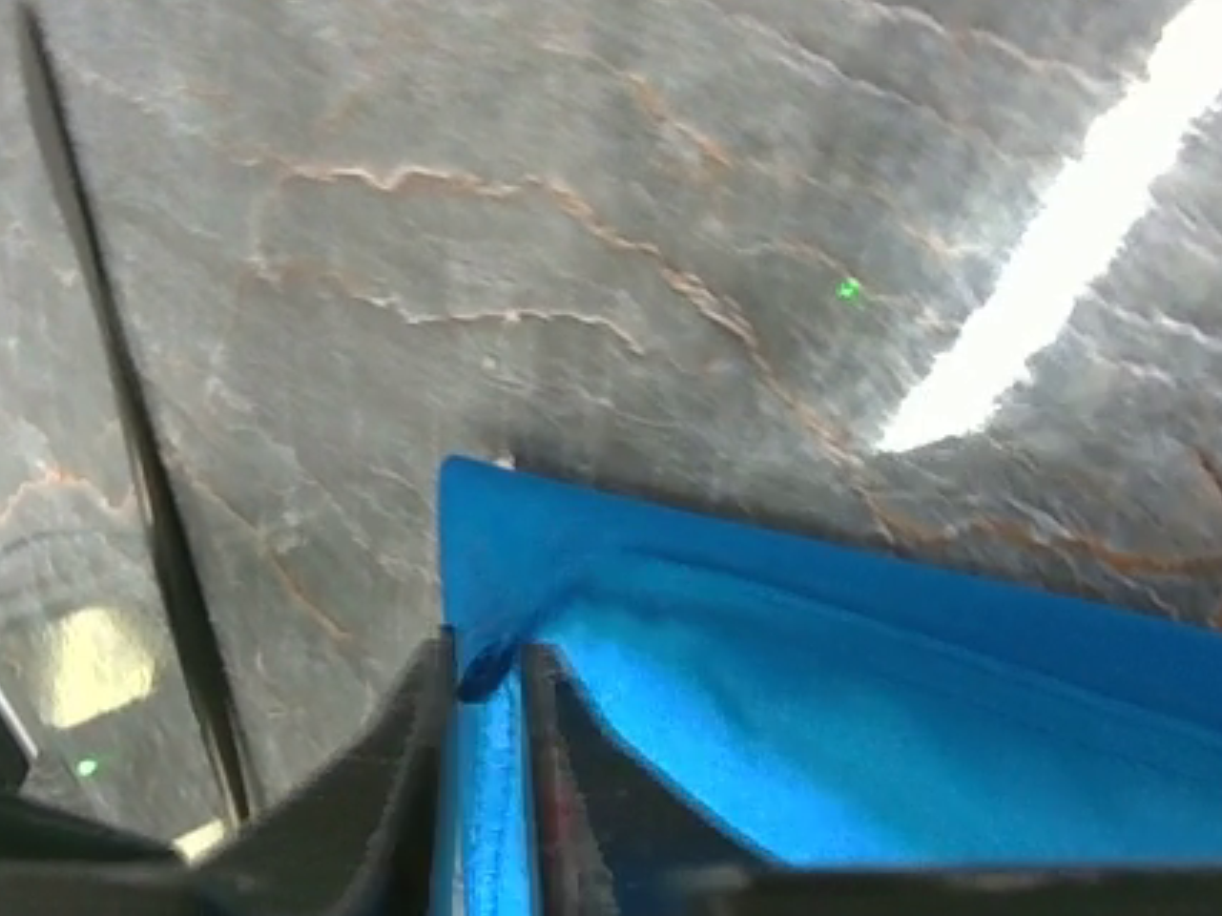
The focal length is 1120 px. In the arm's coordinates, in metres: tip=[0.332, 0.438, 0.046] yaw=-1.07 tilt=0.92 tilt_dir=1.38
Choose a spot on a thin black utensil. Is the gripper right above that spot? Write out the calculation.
Thin black utensil: at (176, 571)
Spot straight below the gripper: (599, 616)
Offset right in the image ≈ -0.143 m
Offset up in the image ≈ -0.036 m (as if seen from straight overhead; perspective puts the point's pixel above the landing spot)
Image right, in the arm's axes = (cos(yaw), sin(yaw)) = (cos(-1.07), sin(-1.07)) = (0.480, -0.877)
Image up, in the arm's axes = (-sin(yaw), cos(yaw)) = (0.877, 0.480)
Move = offset right × image right + offset up × image up = -0.143 × (0.480, -0.877) + (-0.036) × (0.877, 0.480) = (-0.100, 0.108) m
New position = tip + move = (0.332, 0.438) + (-0.100, 0.108) = (0.232, 0.546) m
Distance to move = √((-0.100)² + 0.108²) = 0.147 m
Lined up (within 0.02 m)? 0.147 ≥ 0.02, so no
